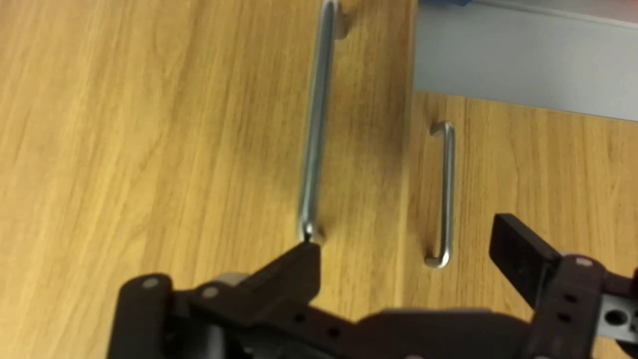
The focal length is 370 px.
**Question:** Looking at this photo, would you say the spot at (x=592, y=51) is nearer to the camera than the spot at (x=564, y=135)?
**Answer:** No.

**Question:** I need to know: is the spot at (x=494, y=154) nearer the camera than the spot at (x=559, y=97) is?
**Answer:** Yes.

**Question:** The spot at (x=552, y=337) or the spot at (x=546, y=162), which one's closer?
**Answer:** The spot at (x=552, y=337).

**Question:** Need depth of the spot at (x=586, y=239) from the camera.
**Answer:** 29.9cm from the camera.

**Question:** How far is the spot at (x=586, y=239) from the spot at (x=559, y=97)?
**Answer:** About 54.6cm, straight-line.

